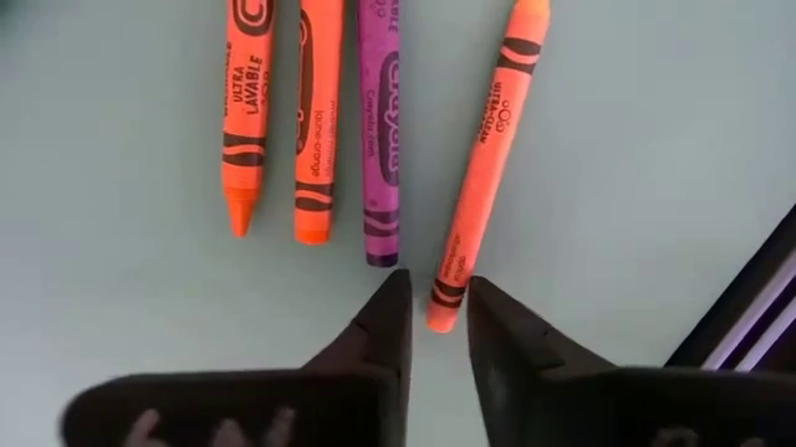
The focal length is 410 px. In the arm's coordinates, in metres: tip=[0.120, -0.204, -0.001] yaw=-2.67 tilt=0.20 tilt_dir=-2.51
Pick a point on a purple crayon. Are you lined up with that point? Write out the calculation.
Purple crayon: at (381, 130)
Spot straight below the gripper: (443, 293)
Error right in the picture ≈ -0.017 m
Error up in the picture ≈ 0.044 m
Picture right, in the arm's axes = (cos(yaw), sin(yaw)) = (cos(-2.67), sin(-2.67)) = (-0.891, -0.454)
Picture up, in the arm's axes = (-sin(yaw), cos(yaw)) = (0.454, -0.891)
Move = error right × picture right + error up × picture up = -0.017 × (-0.891, -0.454) + 0.044 × (0.454, -0.891) = (0.035, -0.031) m
New position = tip + move = (0.120, -0.204) + (0.035, -0.031) = (0.155, -0.235) m
Length of the move = √(0.035² + (-0.031)²) = 0.047 m
Lined up (within 0.02 m)? 0.047 ≥ 0.02, so no
